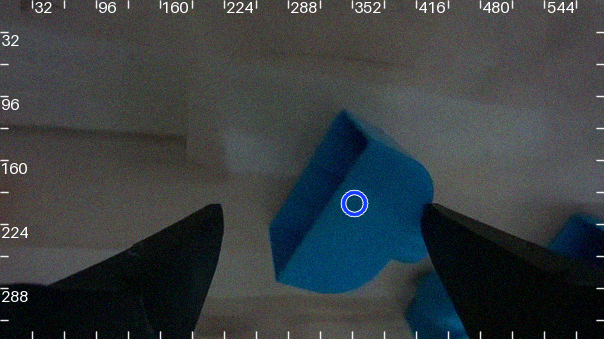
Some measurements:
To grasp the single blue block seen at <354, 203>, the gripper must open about 2 inches.
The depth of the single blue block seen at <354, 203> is 4 inches.
